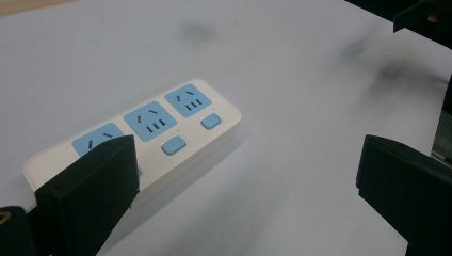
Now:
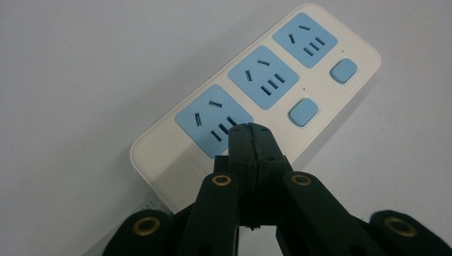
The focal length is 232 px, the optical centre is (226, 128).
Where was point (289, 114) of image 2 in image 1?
[162, 146]
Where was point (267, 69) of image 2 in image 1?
[154, 116]
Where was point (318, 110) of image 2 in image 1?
[185, 145]
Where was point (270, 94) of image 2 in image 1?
[151, 132]
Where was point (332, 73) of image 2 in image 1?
[202, 122]
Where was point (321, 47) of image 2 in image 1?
[198, 105]
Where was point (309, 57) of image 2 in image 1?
[188, 110]
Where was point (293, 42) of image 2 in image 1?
[179, 100]
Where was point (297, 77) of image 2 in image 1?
[175, 122]
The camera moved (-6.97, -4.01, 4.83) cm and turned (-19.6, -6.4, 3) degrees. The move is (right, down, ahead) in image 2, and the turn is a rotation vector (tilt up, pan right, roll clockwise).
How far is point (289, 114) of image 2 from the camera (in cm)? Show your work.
Same point in image 1: (162, 146)
Lens distortion: small
Without the rotation = (162, 146) rotated by (19.6, 6.4, -3) degrees = (187, 68)
Shift in x = 187 - 289 = -102 px
Pixels from centre = 187 - 226 = -39 px
Depth = (focal length · move right - pixels from centre · move ahead) / shift = (232 · (-6.97) - (-39) · 4.83) / (-102) = (-1617.04 - (-188.37)) / (-102) = -1428.67 / (-102) = 14.0 cm
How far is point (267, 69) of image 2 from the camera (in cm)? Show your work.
Same point in image 1: (154, 116)
Lens distortion: small
Without the rotation = (154, 116) rotated by (19.6, 6.4, -3) degrees = (175, 37)
Shift in x = 175 - 267 = -92 px
Pixels from centre = 175 - 226 = -51 px
Depth = (focal length · move right - pixels from centre · move ahead) / shift = (232 · (-6.97) - (-51) · 4.83) / (-92) = (-1617.04 - (-246.33)) / (-92) = -1370.71 / (-92) = 14.9 cm
